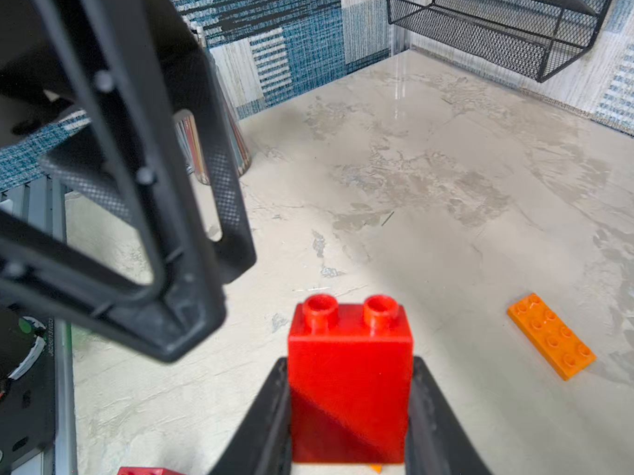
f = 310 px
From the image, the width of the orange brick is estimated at 3.4 centimetres.
